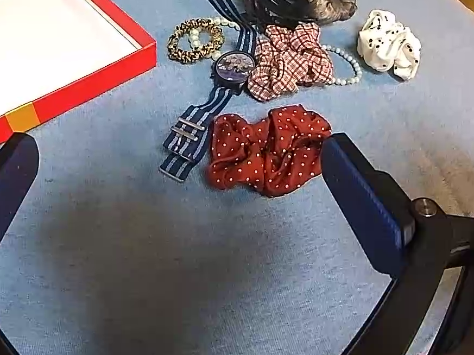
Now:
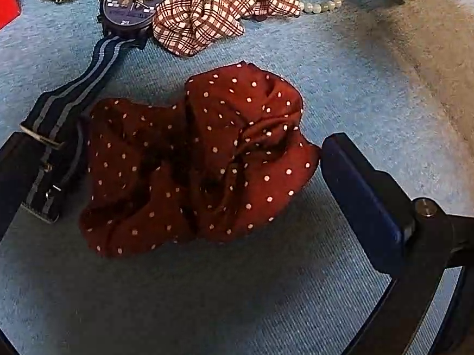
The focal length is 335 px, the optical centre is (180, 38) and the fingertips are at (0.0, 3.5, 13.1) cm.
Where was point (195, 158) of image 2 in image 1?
[271, 146]
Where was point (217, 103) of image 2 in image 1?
[285, 120]
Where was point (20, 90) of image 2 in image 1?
[160, 110]
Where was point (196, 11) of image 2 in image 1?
[274, 75]
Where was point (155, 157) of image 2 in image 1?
[252, 139]
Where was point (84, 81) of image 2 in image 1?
[211, 105]
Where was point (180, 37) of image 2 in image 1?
[263, 89]
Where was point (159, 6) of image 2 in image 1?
[251, 71]
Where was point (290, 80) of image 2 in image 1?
[324, 116]
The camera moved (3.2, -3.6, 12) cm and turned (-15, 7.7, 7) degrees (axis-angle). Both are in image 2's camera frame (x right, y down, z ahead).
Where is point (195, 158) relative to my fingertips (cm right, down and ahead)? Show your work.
Same point in image 1: (271, 146)
Lens distortion: small
Corrected for the turn = (271, 146) rotated by (15, -7.7, -7) degrees = (227, 45)
Disparity in y = 45 − 158 = -113 px
Pixels from centre = 45 − 38 = 7 px
Depth = (focal length × move down − pixels from centre × move ahead) ÷ disparity = (335 × (-3.6) − 7 × 12) ÷ (-113) = (-1206 − 84) ÷ (-113) = -1290 ÷ (-113) = 11.4 cm
Right of the camera ≈ 0.5 cm
Down from the camera ≈ 4.3 cm
Offset = (right, down, depth) − fingertips = (0.5, 4.3, 11.4) − (0.0, 3.5, 13.1) = (0.5, 0.8, -1.7) cm
Between the fingers? yes
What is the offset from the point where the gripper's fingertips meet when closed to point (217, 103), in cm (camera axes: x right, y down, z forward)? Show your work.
Same point in image 1: (285, 120)
Lens distortion: small
Corrected for the turn = (285, 120) rotated by (15, -7.7, -7) degrees = (239, 20)
Disparity in y = 20 − 103 = -83 px
Pixels from centre = 20 − 38 = -18 px
Depth = (focal length × move down − pixels from centre × move ahead) ÷ disparity = (335 × (-3.6) − (-18) × 12) ÷ (-83) = (-1206 − (-216)) ÷ (-83) = -990 ÷ (-83) = 11.9 cm
Right of the camera = (x − centre x) × depth ÷ focal length = (217 − 180) × 11.9 ÷ 335 = 1.3 cm
Down from the camera = (y − centre y) × depth ÷ focal length = (103 − 38) × 11.9 ÷ 335 = 2.3 cm
Offset = (right, down, depth) − fingertips = (1.3, 2.3, 11.9) − (0.0, 3.5, 13.1) = (1.3, -1.2, -1.2) cm
Between the fingers? maybe
